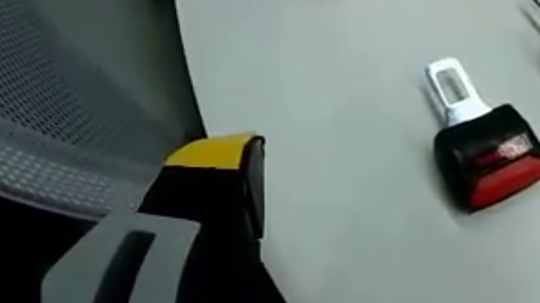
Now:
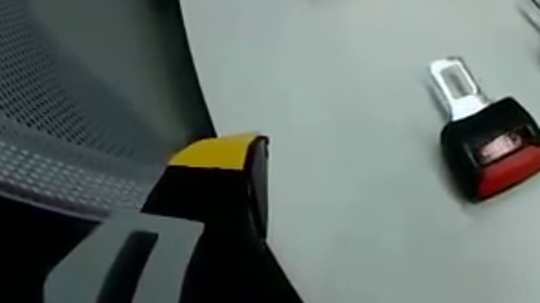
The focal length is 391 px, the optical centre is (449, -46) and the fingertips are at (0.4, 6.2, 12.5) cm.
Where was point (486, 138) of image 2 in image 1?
[482, 146]
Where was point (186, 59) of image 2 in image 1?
[180, 58]
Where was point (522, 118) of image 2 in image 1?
[519, 126]
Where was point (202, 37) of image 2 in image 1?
[199, 34]
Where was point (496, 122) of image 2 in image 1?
[492, 129]
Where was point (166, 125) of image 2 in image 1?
[164, 122]
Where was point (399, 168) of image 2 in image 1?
[395, 172]
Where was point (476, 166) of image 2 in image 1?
[470, 175]
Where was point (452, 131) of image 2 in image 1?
[446, 137]
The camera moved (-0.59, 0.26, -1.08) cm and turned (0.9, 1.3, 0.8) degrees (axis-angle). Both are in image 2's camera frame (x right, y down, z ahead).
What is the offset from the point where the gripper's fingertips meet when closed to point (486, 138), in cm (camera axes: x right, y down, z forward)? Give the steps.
Match in image 1: (482, 146)
Lens distortion: too large to triangulate
Depth by eye ≈ 18.8 cm
Right of the camera ≈ 1.9 cm
Down from the camera ≈ 9.6 cm
From the fingertips = (right, down, depth) - fingertips = (1.9, 9.6, 18.8) - (0.4, 6.2, 12.5) = (1.5, 3.4, 6.3) cm
Between the fingers? no
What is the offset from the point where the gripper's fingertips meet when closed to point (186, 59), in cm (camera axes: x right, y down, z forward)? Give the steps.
Match in image 1: (180, 58)
Lens distortion: too large to triangulate
Depth by eye ≈ 25.4 cm
Right of the camera ≈ -21.2 cm
Down from the camera ≈ 8.4 cm
From the fingertips = (right, down, depth) - fingertips = (-21.2, 8.4, 25.4) - (0.4, 6.2, 12.5) = (-21.6, 2.2, 12.9) cm
Between the fingers? no
